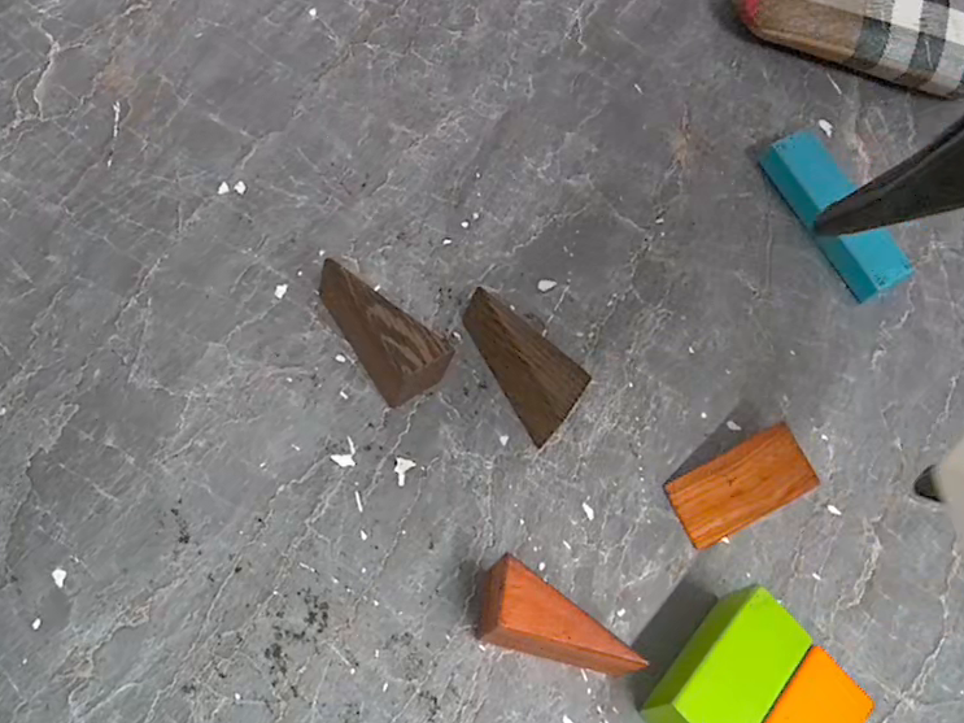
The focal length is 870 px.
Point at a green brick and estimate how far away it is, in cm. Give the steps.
Location: (723, 686)
Edge pixels: (684, 650), (771, 707)
Apparent size = √((771 - 684)² + (707 - 650)²) = 104 px
Actual size ≈ 3.6 cm
Distance = focal length · actual size / apparent size = 870 · 3.6 / 104 = 30.1 cm
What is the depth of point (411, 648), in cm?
32.8
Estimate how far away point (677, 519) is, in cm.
37.3
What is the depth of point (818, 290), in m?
0.439
